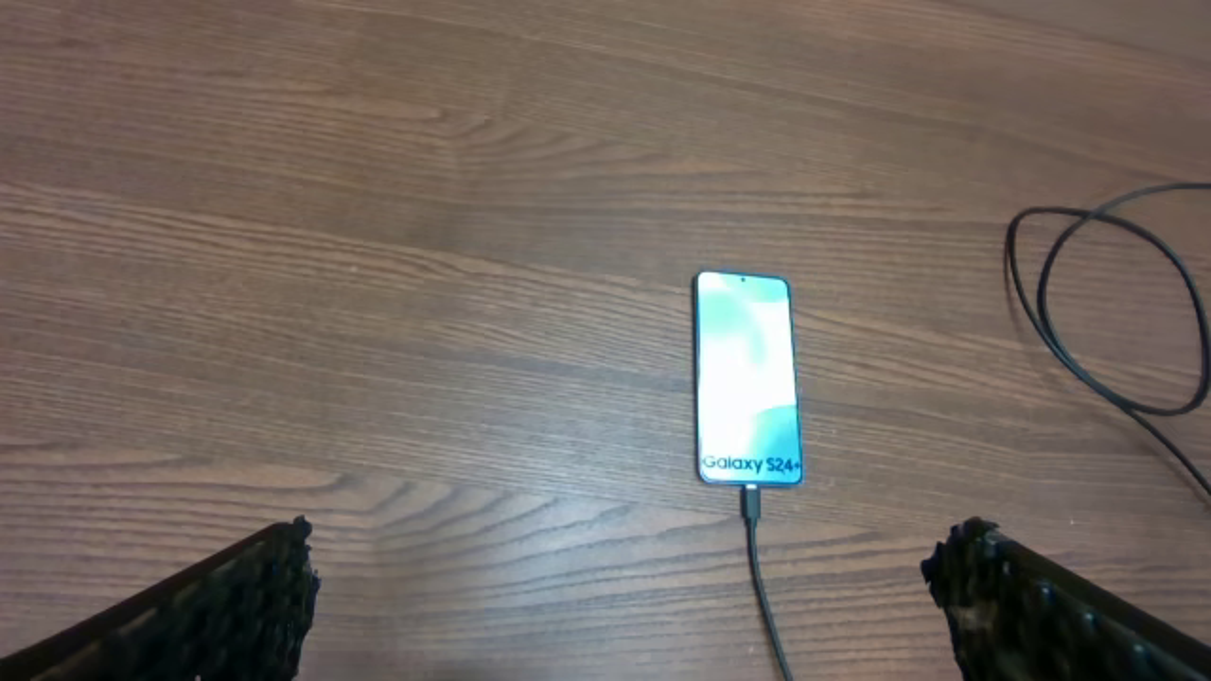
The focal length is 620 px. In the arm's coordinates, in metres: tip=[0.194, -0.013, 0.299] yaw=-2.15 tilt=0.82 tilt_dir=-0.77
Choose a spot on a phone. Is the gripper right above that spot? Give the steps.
Phone: pixel (750, 447)
Spot straight below the gripper: (503, 560)
Offset right in the image ≈ 0.166 m
Offset up in the image ≈ 0.077 m
Image right, in the arm's axes = (cos(yaw), sin(yaw)) = (cos(-2.15), sin(-2.15)) = (-0.547, -0.837)
Image up, in the arm's axes = (-sin(yaw), cos(yaw)) = (0.837, -0.547)
Move = offset right × image right + offset up × image up = 0.166 × (-0.547, -0.837) + 0.077 × (0.837, -0.547) = (-0.026, -0.181) m
Target = tip + move = (0.194, -0.013) + (-0.026, -0.181) = (0.168, -0.194) m
Distance to move = √((-0.026)² + (-0.181)²) = 0.183 m
Lined up (within 0.02 m)? 0.183 ≥ 0.02, so no
